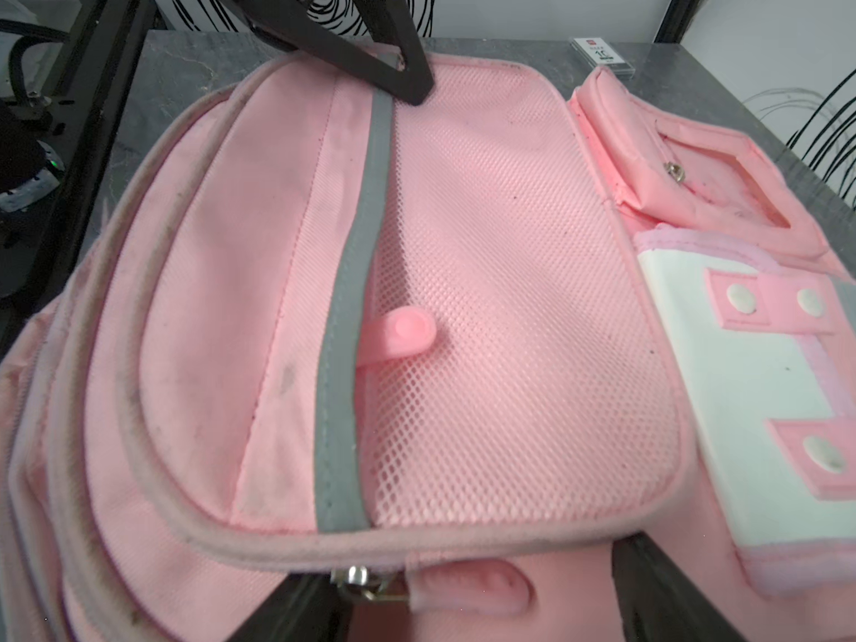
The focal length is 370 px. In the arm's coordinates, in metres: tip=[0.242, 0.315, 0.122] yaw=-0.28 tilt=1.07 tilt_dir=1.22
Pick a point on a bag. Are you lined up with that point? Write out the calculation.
Bag: at (391, 342)
Going straight down, the gripper lands at: (476, 545)
Gap right in the picture ≈ -0.026 m
Gap up in the picture ≈ 0.043 m
Picture right, in the arm's axes = (cos(yaw), sin(yaw)) = (cos(-0.28), sin(-0.28)) = (0.961, -0.276)
Picture up, in the arm's axes = (-sin(yaw), cos(yaw)) = (0.276, 0.961)
Move = gap right × picture right + gap up × picture up = -0.026 × (0.961, -0.276) + 0.043 × (0.276, 0.961) = (-0.013, 0.048) m
Target = tip + move = (0.242, 0.315) + (-0.013, 0.048) = (0.229, 0.363) m
Length of the move = √((-0.013)² + 0.048²) = 0.050 m
Lined up (within 0.02 m)? 0.050 ≥ 0.02, so no
